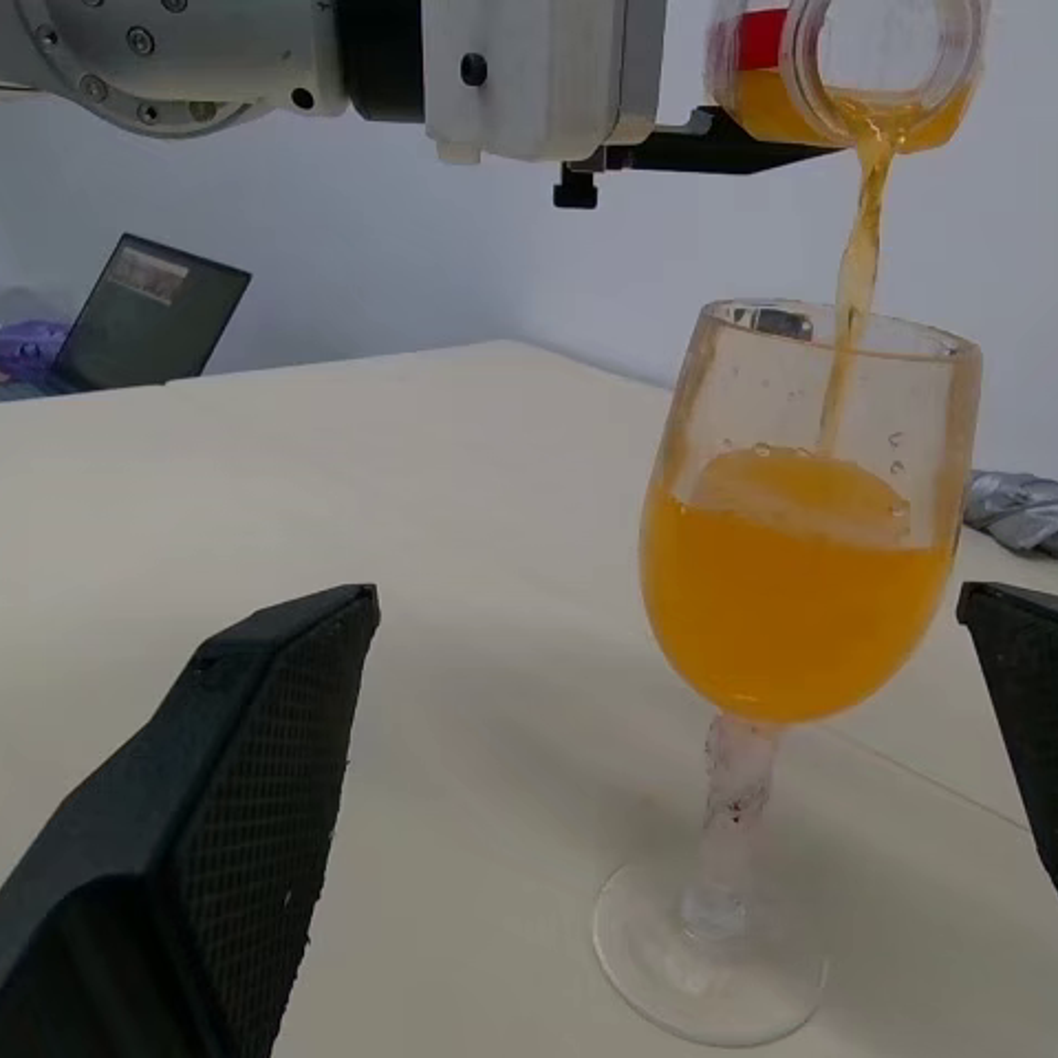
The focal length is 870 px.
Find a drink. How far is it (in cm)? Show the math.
Position in the image: (792, 596)
Edge pixels: (645, 558), (929, 619)
Span in the image = √((929 − 645)² + (619 − 558)²) = 290 px
Physical span ≈ 6.4 cm
Distance from the camera = focal length × physical span / span in the image = 870 × 6.4 / 290 = 19.2 cm
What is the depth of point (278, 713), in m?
0.074
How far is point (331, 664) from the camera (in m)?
0.087
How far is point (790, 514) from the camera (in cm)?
17.7
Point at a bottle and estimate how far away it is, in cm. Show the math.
Position in the image: (805, 71)
Edge pixels: (706, 76), (979, 76)
Span in the image = 979 − 706 = 273 px
Physical span ≈ 5.7 cm
Distance from the camera = focal length × physical span / span in the image = 870 × 5.7 / 273 = 18.2 cm
